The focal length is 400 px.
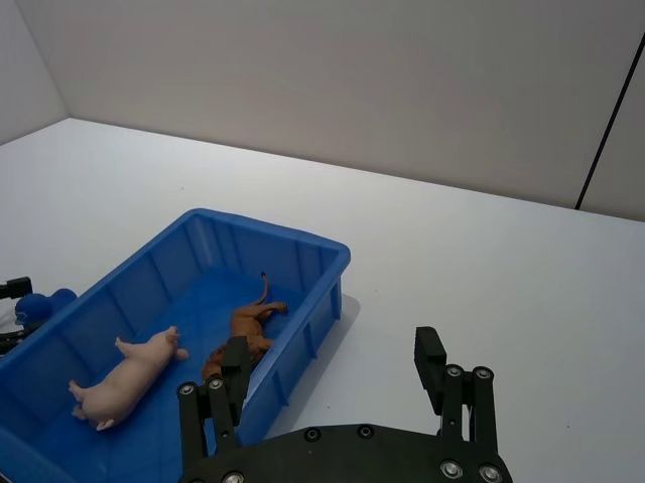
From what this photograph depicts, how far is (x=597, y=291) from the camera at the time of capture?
0.37m

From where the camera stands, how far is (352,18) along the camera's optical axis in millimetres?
467

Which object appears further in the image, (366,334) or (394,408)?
(366,334)

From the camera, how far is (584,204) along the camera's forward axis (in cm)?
46.2

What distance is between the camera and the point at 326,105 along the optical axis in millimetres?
545

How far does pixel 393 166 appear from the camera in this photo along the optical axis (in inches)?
21.84

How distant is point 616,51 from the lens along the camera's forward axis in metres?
0.37

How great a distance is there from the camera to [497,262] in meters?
0.41

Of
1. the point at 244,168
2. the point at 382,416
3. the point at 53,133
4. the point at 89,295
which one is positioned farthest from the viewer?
the point at 53,133

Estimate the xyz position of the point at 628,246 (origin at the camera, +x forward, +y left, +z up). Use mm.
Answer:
(407, -318, -4)

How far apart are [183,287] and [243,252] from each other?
0.236ft

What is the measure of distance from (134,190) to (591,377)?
0.58 metres

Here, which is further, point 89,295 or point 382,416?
point 89,295

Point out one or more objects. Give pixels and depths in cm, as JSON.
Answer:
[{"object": "box", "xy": [302, 239], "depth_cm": 34.8}, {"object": "brown doll", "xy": [247, 327], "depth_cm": 32.6}, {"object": "pink doll", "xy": [126, 380], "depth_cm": 29.8}]

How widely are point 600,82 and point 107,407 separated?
1.714ft

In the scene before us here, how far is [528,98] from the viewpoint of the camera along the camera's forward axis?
42.7cm

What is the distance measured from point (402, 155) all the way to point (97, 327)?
410mm

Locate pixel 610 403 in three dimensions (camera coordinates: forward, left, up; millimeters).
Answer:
(287, -211, -118)
